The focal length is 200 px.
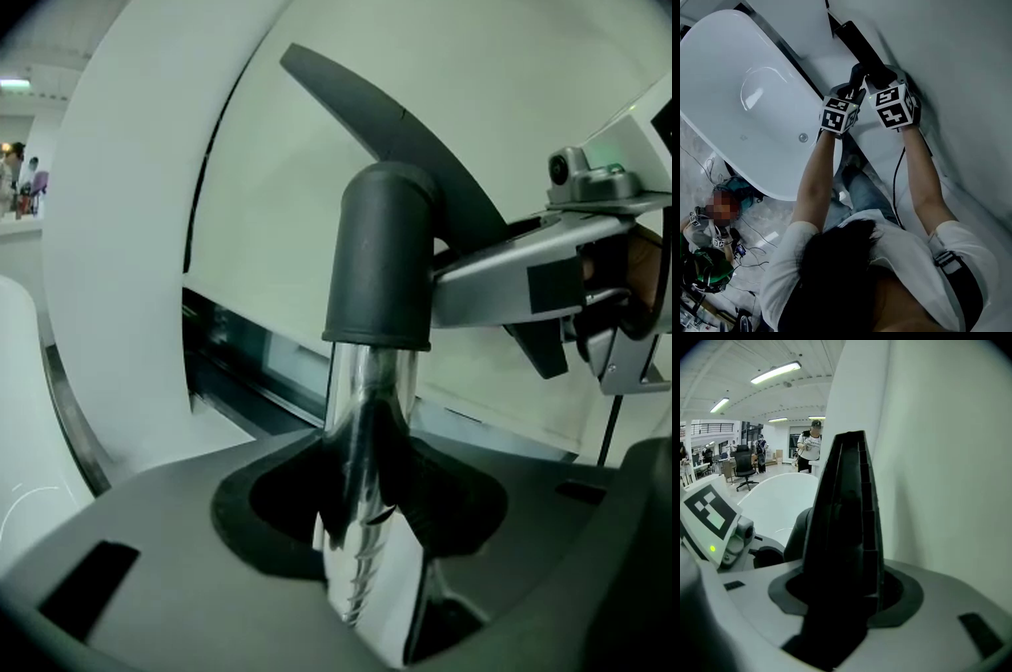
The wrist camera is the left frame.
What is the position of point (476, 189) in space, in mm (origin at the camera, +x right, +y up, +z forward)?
(59, 63, 62)

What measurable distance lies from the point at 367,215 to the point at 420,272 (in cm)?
3.0

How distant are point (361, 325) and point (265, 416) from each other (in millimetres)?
434

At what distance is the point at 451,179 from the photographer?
6.4cm

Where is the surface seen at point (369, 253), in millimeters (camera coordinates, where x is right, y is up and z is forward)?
(13, 33, 75)

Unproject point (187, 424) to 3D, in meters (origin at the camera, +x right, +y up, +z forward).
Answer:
(-0.327, -0.191, 0.371)

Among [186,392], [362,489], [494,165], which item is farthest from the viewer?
[186,392]

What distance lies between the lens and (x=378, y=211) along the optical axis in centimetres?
6.4

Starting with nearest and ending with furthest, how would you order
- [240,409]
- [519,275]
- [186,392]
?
[519,275] < [186,392] < [240,409]

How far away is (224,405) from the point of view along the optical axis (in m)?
0.43

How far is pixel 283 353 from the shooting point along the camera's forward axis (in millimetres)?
566

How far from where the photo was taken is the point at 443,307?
8.2 centimetres

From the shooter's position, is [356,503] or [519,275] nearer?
[519,275]

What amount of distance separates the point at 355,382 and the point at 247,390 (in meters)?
0.48

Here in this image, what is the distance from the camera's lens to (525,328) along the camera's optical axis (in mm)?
77

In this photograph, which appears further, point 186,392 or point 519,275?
point 186,392

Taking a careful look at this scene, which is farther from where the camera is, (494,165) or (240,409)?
(240,409)

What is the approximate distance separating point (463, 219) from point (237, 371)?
570 mm

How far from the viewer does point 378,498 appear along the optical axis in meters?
0.07

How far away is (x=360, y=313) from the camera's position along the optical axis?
0.07 metres

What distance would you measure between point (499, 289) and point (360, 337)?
5.7 cm

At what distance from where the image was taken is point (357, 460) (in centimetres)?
7.4

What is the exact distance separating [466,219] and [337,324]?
73 millimetres
